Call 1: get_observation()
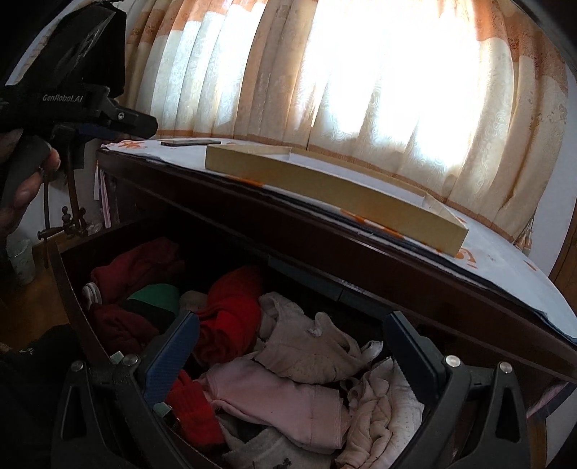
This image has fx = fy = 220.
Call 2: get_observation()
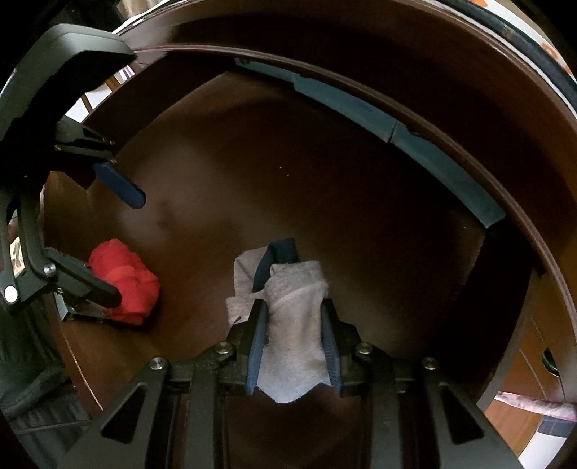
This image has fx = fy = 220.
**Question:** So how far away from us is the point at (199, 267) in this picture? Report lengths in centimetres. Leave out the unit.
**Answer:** 18

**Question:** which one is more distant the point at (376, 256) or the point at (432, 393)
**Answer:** point at (376, 256)

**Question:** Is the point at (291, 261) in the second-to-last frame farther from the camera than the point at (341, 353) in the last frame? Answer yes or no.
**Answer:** Yes.

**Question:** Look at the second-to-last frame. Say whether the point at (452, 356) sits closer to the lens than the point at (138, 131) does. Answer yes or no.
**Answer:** Yes.

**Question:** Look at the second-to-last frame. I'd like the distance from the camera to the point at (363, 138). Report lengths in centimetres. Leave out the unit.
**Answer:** 61

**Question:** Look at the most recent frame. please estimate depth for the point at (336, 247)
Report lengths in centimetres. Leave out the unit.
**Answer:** 17

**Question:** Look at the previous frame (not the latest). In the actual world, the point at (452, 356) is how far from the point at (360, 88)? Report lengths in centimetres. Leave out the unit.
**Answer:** 73

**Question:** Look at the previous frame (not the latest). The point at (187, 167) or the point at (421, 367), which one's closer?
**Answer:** point at (421, 367)

